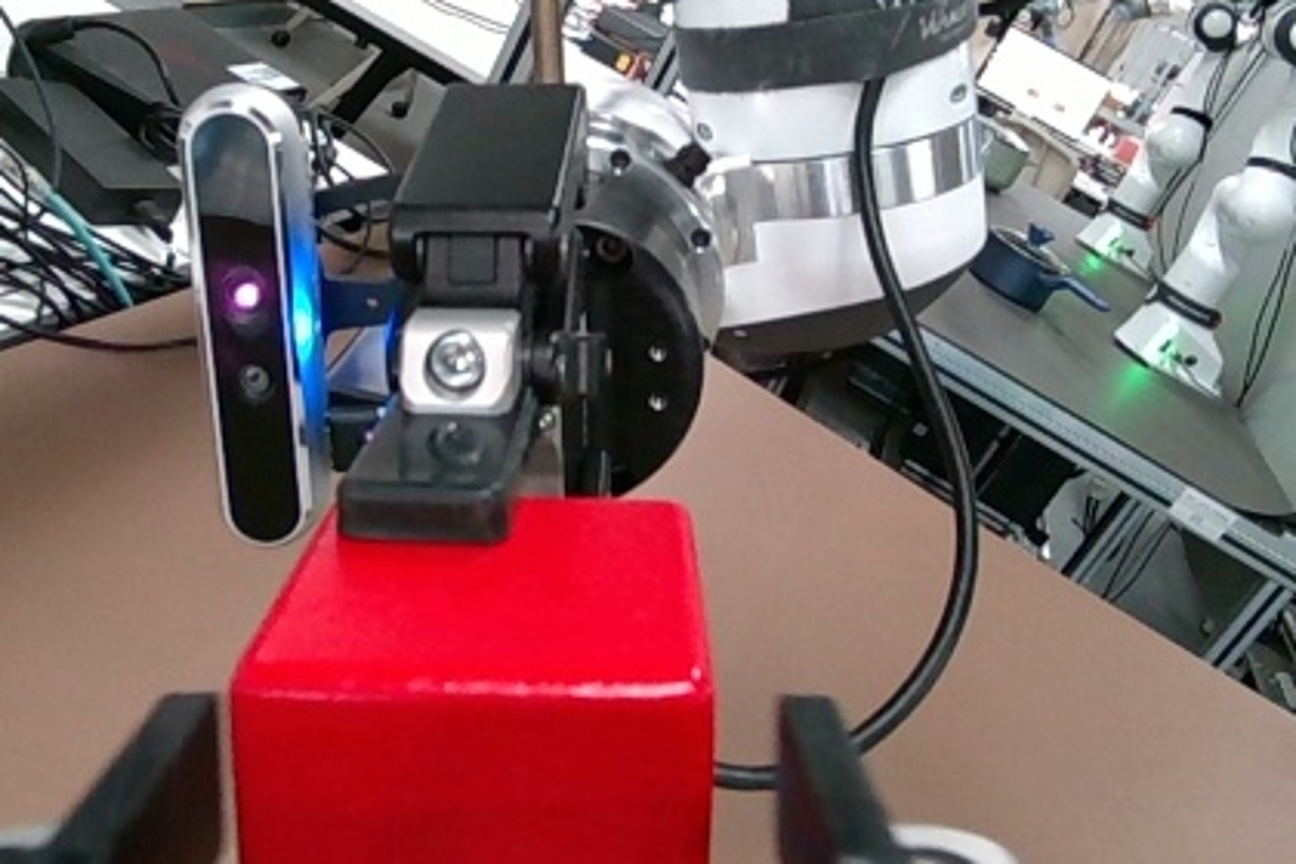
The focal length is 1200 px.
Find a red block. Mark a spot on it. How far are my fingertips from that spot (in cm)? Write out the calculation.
Where the fingertips would meet: at (499, 740), depth ≈ 16.4 cm
Red block: at (473, 729), depth ≈ 13.6 cm
Forward = object depth - fingertip depth = 13.6 - 16.4 = -2.8 cm
Right of the fingertips ≈ -0.1 cm
Down from the fingertips ≈ -1.2 cm
Distance = √(forward² + right² + down²) = √((-2.8)² + (-0.1)² + (-1.2)²) = 3.0 cm
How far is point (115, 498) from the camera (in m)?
0.689
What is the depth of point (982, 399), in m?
1.872
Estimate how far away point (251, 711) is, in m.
0.135
